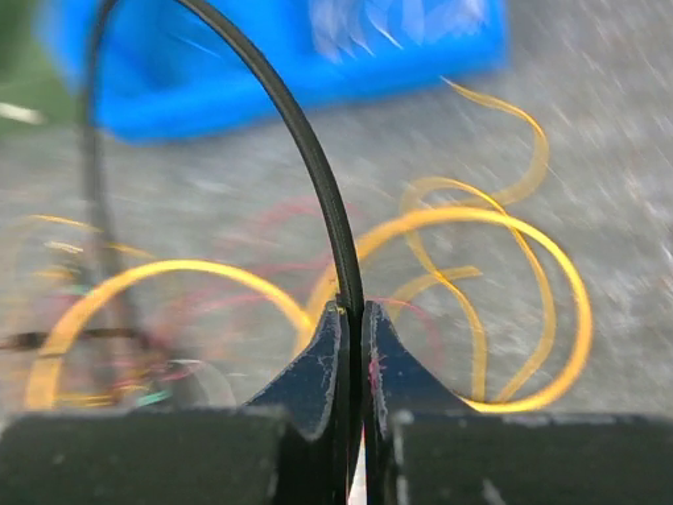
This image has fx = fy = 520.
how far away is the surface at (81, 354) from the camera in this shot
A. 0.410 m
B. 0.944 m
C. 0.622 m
A
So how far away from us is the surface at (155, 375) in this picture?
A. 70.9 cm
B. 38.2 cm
B
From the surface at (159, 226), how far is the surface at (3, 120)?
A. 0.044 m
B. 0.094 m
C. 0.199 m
C
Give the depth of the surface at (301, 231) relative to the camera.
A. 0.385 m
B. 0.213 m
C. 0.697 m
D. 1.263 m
A
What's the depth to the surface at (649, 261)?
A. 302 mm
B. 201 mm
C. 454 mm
A
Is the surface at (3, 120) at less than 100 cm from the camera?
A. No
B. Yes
B
